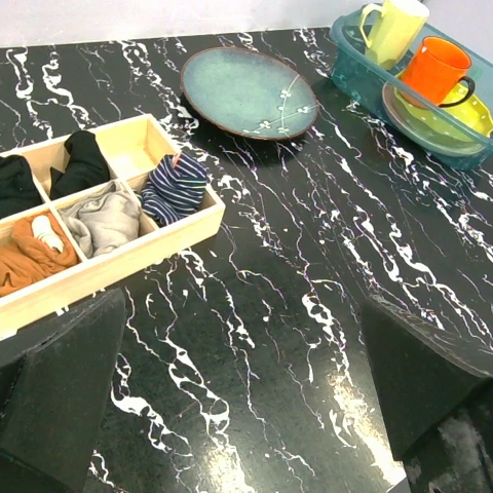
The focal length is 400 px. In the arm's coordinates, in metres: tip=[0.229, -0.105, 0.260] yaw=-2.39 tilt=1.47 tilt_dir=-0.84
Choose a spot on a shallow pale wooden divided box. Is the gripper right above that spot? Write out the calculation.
Shallow pale wooden divided box: at (135, 144)
Where the gripper would land: (177, 427)
Error right in the picture ≈ -0.091 m
Error up in the picture ≈ 0.319 m
Picture right, in the arm's axes = (cos(yaw), sin(yaw)) = (cos(-2.39), sin(-2.39)) = (-0.731, -0.683)
Picture up, in the arm's axes = (-sin(yaw), cos(yaw)) = (0.683, -0.731)
Move = error right × picture right + error up × picture up = -0.091 × (-0.731, -0.683) + 0.319 × (0.683, -0.731) = (0.284, -0.171) m
New position = tip + move = (0.229, -0.105) + (0.284, -0.171) = (0.513, -0.276) m
Length of the move = √(0.284² + (-0.171)²) = 0.332 m
Lined up (within 0.02 m)? 0.332 ≥ 0.02, so no
